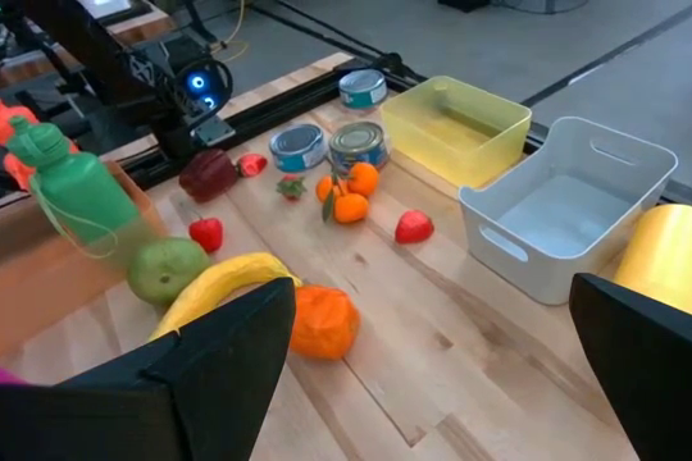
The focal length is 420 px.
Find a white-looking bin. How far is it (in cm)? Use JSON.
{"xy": [551, 218], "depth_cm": 48.3}
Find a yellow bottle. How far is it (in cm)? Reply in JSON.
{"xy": [668, 269], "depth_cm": 33.2}
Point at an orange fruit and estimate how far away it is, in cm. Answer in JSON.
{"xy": [326, 185], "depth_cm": 53.6}
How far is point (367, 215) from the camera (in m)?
0.535
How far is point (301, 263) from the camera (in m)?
0.492
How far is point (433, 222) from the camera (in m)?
0.510
